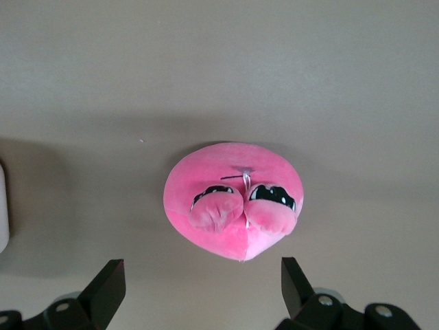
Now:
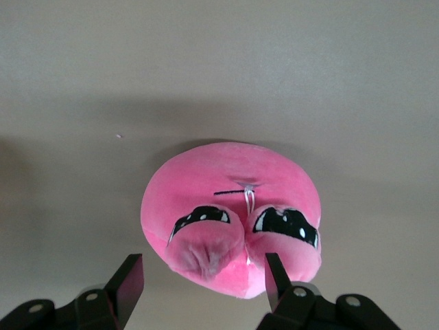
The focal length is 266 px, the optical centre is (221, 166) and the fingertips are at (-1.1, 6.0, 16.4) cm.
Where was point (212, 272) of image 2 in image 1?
[222, 222]
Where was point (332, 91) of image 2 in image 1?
[310, 101]
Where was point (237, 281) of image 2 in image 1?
[239, 242]
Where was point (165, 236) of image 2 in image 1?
[185, 211]
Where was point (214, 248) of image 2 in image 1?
[223, 207]
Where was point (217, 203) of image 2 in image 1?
[223, 183]
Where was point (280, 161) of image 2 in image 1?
[269, 155]
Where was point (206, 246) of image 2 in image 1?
[218, 206]
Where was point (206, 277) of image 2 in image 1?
[218, 229]
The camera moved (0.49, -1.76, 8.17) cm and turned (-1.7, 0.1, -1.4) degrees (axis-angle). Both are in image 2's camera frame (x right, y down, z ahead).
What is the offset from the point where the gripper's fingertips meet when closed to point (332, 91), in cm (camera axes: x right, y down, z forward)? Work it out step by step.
Same point in image 1: (310, 101)
Lens distortion: small
Corrected for the turn = (310, 101) rotated by (1.7, -0.1, 1.4) degrees = (312, 95)
Disparity in x = 312 − 332 = -20 px
Pixels from centre = 312 − 221 = 91 px
Depth = (focal length × move right − pixels from centre × move ahead) / disparity = (266 × 0.49 − 91 × 8.17) / (-20) = (130.34 − 743.47) / (-20) = -613.13 / (-20) = 30.7 cm
Right of the camera = (x − centre x) × depth / focal length = (332 − 221) × 30.7 / 266 = 12.8 cm
Down from the camera = (y − centre y) × depth / focal length = (91 − 166) × 30.7 / 266 = -8.7 cm
Offset = (right, down, depth) − fingertips = (12.8, -8.7, 30.7) − (-1.1, 6.0, 16.4) = (13.9, -14.7, 14.3) cm
If I closed now, would that point be between the fingertips? no
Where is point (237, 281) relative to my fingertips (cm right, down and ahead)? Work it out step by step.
Same point in image 1: (239, 242)
Lens distortion: small
Corrected for the turn = (239, 242) rotated by (1.7, -0.1, 1.4) degrees = (237, 234)
Disparity in y = 234 − 281 = -47 px
Pixels from centre = 234 − 166 = 68 px
Depth = (focal length × move down − pixels from centre × move ahead) / disparity = (266 × (-1.76) − 68 × 8.17) / (-47) = (-468.16 − 555.56) / (-47) = -1023.72 / (-47) = 21.8 cm
Right of the camera ≈ 1.4 cm
Down from the camera ≈ 9.5 cm
Offset = (right, down, depth) − fingertips = (1.4, 9.5, 21.8) − (-1.1, 6.0, 16.4) = (2.5, 3.5, 5.4) cm
If I closed now, would that point be between the fingertips? no
